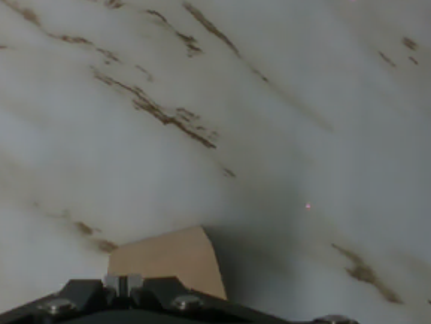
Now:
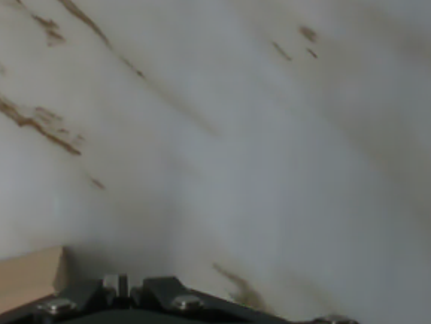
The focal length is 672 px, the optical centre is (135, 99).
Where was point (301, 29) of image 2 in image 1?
[404, 40]
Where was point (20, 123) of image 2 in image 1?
[164, 121]
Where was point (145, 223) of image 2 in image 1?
[271, 207]
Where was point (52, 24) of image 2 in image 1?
[192, 39]
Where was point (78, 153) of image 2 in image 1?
[213, 146]
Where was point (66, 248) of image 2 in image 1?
[205, 227]
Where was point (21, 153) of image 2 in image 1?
[166, 147]
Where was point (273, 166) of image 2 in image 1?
[381, 158]
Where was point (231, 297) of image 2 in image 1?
[348, 273]
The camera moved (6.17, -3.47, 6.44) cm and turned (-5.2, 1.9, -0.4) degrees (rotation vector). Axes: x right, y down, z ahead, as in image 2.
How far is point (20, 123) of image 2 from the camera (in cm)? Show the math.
Same point in image 1: (164, 121)
Lens distortion: small
Without the rotation = (164, 121) rotated by (5.2, -1.9, 0.4) degrees = (142, 60)
Parallax in x = 142 − 20 = 122 px
Pixels from centre = 142 − 135 = 7 px
Depth = (focal length × move right − pixels from centre × move ahead) ÷ parallax = (672 × 6.17 − 7 × 6.44) ÷ 122 = (4146.24 − 45.08) ÷ 122 = 4101.16 ÷ 122 = 33.6 cm
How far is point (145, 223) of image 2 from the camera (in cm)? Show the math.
Same point in image 1: (271, 207)
Lens distortion: small
Without the rotation = (271, 207) rotated by (5.2, -1.9, 0.4) degrees = (246, 146)
Parallax in x = 246 − 145 = 101 px
Pixels from centre = 246 − 135 = 111 px
Depth = (focal length × move right − pixels from centre × move ahead) ÷ parallax = (672 × 6.17 − 111 × 6.44) ÷ 101 = (4146.24 − 714.84) ÷ 101 = 3431.4 ÷ 101 = 34.0 cm
